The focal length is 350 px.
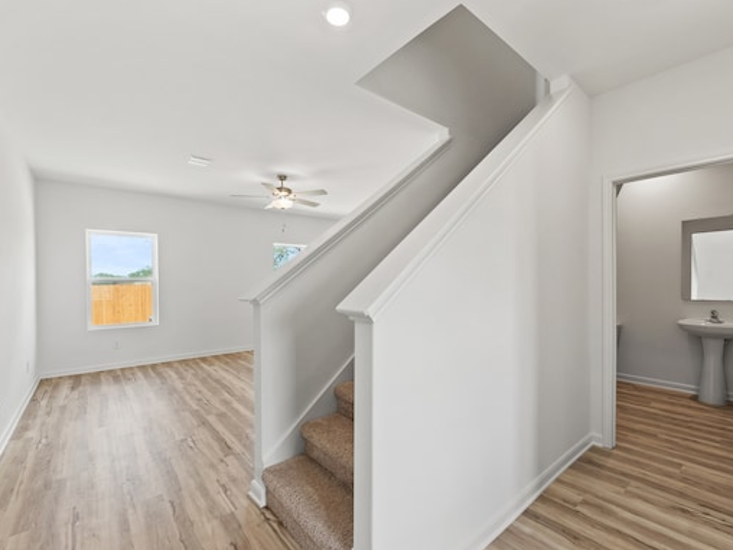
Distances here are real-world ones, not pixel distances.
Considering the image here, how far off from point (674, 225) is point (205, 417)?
207 inches

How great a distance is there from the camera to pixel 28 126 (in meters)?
3.15

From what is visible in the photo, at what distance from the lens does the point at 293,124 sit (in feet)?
10.4

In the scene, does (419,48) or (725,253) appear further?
(725,253)

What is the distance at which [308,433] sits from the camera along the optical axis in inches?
78.6

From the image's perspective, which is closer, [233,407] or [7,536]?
[7,536]

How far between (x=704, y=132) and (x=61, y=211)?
670 cm

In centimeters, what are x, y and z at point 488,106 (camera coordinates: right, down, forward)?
(116, -158, 330)

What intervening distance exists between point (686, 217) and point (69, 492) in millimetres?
5813

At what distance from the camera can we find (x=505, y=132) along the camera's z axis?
3.49m

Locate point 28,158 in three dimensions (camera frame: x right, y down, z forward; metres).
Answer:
(-3.62, -1.24, 3.89)

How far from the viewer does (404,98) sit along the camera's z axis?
9.20 feet

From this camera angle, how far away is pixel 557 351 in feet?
6.98

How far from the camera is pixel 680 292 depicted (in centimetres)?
370

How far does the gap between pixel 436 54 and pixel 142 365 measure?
5.58m

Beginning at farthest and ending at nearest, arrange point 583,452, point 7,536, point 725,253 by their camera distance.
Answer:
point 725,253 > point 583,452 > point 7,536

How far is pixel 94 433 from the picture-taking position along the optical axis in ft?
9.65

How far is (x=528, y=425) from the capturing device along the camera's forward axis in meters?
1.88

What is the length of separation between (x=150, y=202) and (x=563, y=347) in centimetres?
586

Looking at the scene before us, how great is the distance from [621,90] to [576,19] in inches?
35.6

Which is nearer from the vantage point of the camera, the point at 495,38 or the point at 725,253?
the point at 495,38

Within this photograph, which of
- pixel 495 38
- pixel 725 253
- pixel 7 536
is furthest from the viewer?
pixel 725 253

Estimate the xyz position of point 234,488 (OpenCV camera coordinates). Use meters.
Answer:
(-0.80, 1.31, 2.10)
